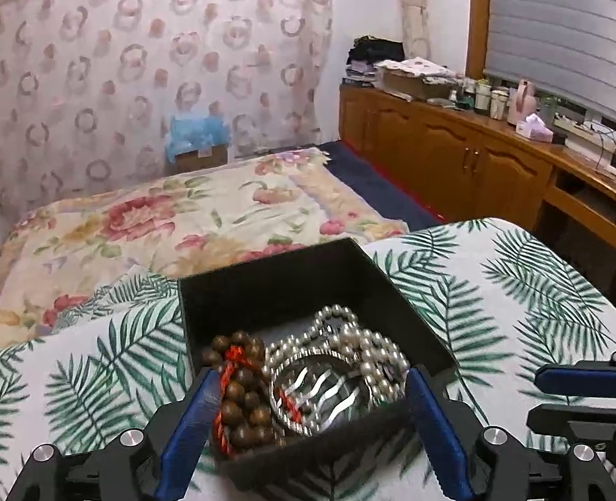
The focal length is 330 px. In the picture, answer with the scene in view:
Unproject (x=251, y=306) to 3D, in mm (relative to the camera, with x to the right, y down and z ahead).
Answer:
(-40, 40, 229)

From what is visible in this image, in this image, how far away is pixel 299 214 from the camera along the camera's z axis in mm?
966

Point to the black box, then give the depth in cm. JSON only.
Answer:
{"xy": [314, 309], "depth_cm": 25.1}

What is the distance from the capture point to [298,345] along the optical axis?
21.0 centimetres

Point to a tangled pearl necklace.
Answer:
[363, 341]

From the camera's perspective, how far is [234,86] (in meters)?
1.793

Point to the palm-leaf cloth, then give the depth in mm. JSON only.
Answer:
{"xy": [502, 287], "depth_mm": 281}

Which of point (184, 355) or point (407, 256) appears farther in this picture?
point (407, 256)

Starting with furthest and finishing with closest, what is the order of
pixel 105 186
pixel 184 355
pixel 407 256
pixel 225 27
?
pixel 105 186 → pixel 225 27 → pixel 407 256 → pixel 184 355

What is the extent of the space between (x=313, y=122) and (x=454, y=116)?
1020mm

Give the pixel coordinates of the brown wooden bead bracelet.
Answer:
(242,394)

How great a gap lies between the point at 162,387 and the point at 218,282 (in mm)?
83

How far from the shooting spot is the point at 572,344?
8.62 inches

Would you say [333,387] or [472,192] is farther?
[472,192]

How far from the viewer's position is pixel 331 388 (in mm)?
190

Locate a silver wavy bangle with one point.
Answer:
(325, 388)

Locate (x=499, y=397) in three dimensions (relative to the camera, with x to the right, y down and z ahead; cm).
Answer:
(13.5, 10.0, 18.6)

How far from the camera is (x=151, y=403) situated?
18.5 centimetres

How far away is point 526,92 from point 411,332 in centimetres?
157.0

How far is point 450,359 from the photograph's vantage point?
15.4 centimetres

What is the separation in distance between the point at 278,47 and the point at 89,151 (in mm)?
1268

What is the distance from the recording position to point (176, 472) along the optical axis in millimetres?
65
